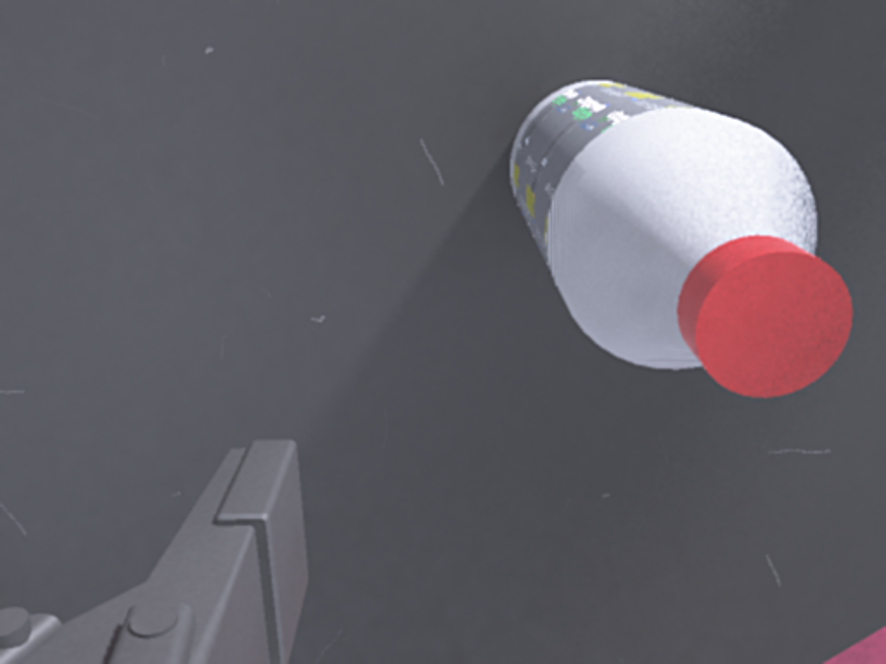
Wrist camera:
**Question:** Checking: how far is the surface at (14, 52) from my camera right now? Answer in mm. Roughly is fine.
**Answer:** approx. 320 millimeters

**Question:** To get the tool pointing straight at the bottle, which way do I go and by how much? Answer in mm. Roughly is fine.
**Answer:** right 26 millimeters, then up 29 millimeters

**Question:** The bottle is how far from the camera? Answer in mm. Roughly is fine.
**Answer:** approx. 180 millimeters

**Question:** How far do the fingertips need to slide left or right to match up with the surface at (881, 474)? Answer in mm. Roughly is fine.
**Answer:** right 186 millimeters

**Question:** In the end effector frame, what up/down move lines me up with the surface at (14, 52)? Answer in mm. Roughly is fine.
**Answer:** up 64 millimeters

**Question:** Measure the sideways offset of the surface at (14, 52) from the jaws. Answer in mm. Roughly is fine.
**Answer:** left 192 millimeters

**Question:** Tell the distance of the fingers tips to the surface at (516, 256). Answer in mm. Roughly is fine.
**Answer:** approx. 232 millimeters

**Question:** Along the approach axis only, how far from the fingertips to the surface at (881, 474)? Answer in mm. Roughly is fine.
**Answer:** approx. 234 millimeters

